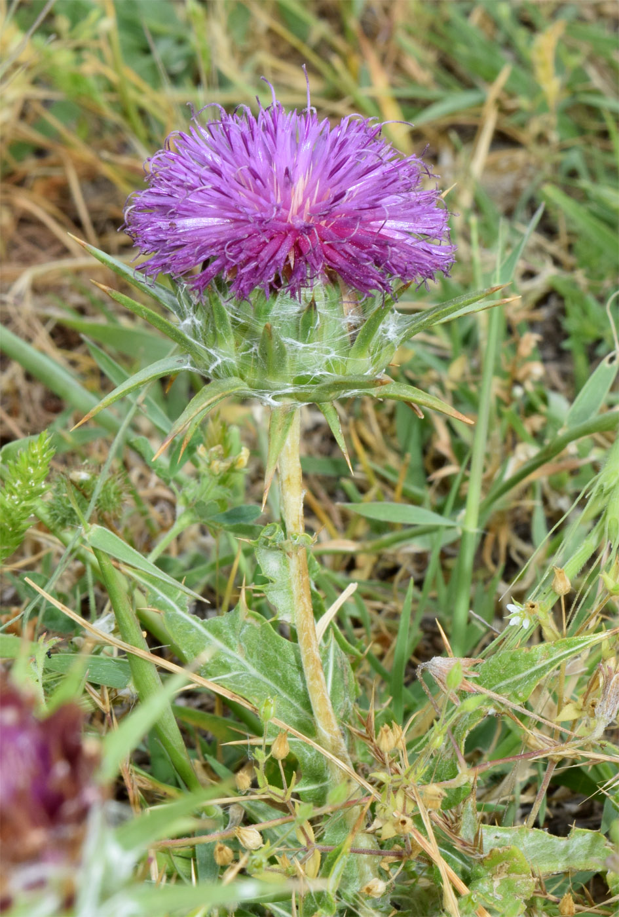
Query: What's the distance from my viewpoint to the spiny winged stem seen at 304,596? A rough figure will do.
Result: 18 centimeters
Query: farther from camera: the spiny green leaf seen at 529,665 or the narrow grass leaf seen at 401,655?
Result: the narrow grass leaf
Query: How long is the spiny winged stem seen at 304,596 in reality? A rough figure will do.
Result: 5 centimeters
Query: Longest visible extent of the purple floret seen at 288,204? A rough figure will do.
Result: 4 centimeters
